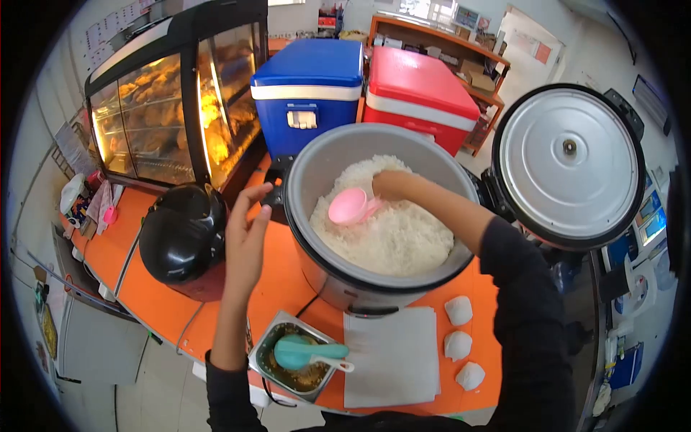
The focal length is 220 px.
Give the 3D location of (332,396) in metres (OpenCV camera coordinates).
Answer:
(-0.031, 0.428, 0.415)

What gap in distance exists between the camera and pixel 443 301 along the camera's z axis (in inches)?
22.60

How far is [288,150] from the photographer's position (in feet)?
2.095

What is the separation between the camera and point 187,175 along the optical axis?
59.8 centimetres

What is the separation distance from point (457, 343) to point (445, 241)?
1.119ft

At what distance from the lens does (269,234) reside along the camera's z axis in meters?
0.618

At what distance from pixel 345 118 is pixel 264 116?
246 millimetres

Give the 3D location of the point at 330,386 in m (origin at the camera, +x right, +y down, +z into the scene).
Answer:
(-0.036, 0.398, 0.426)

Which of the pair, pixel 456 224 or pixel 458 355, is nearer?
pixel 456 224

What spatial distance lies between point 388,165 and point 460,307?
437 millimetres

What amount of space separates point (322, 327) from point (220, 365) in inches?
13.85

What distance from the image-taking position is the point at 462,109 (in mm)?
463

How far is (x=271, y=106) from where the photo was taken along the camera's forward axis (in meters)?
0.547

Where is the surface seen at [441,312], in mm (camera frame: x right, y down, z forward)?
(276, 262, 557)

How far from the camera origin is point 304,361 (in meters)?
0.431

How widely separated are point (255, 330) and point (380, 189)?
509mm

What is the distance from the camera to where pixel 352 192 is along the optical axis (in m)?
0.523

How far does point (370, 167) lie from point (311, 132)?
0.228m

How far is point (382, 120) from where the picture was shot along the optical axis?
1.742 ft

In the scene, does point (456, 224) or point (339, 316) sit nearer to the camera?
point (456, 224)
